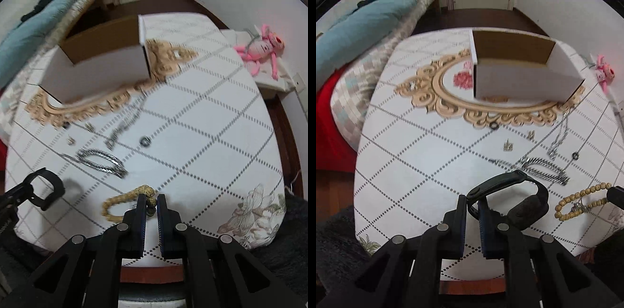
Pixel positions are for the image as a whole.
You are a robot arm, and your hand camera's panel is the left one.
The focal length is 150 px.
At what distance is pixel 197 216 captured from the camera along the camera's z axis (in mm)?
160

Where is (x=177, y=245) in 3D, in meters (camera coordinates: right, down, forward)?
(0.013, 0.047, 0.065)

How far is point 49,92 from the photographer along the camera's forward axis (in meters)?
0.189

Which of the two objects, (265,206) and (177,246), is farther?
(265,206)

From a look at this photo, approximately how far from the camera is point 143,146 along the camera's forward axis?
0.188 metres

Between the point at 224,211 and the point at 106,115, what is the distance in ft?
0.687

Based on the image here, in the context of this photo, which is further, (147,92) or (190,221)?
(147,92)

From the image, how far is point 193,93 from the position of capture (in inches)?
7.78

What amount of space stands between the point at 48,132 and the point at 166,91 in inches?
8.58

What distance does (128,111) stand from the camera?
20.3cm

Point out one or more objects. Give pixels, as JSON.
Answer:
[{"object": "wooden bead bracelet", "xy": [124, 199]}]

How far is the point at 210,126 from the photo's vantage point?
183 millimetres

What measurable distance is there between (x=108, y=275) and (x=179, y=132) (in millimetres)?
173

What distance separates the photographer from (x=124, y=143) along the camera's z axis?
0.192 metres

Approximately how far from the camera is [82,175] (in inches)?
7.45

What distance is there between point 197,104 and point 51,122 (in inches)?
10.06

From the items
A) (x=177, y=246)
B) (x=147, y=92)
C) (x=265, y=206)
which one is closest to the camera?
(x=177, y=246)

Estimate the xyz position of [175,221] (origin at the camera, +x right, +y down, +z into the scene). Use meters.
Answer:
(0.014, 0.042, 0.084)
